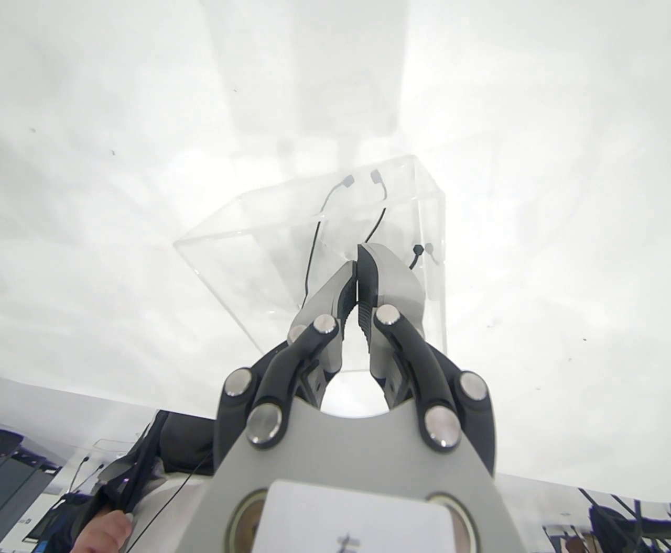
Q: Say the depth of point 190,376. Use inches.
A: 9.1 in.
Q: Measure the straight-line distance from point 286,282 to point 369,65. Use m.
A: 0.117 m.
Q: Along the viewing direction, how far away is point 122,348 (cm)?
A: 20.7 cm.
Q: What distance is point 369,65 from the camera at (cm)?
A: 8.4 cm.
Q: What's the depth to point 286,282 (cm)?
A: 14.8 cm.
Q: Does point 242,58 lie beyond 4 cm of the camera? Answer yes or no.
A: Yes.
